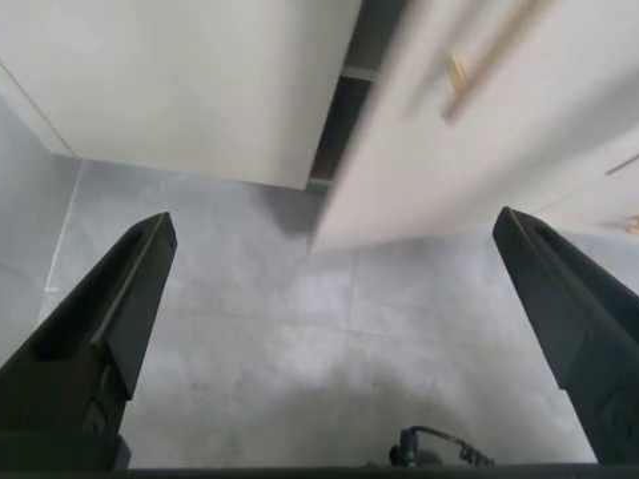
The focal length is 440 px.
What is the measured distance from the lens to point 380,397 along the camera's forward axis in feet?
2.58

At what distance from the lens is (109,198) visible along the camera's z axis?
0.81m

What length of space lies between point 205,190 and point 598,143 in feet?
2.10

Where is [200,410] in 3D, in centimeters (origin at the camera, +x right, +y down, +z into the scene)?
(-20.9, 30.0, 73.8)

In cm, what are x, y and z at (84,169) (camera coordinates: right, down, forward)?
(-45.2, -13.4, 80.7)

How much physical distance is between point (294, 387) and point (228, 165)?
1.339 ft

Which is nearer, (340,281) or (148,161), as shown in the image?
(148,161)

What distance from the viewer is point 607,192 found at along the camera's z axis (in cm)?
60.9

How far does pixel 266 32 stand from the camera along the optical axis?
393 millimetres

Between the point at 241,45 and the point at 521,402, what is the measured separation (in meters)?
0.79

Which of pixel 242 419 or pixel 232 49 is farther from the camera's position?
pixel 242 419

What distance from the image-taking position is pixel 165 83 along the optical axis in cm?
48.0

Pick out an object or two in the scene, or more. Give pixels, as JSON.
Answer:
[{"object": "open door", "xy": [506, 135]}]

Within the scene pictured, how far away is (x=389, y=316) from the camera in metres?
0.83

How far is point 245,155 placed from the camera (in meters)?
0.63

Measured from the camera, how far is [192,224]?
2.690 feet

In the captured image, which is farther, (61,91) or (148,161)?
(148,161)

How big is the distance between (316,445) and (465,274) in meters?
0.43
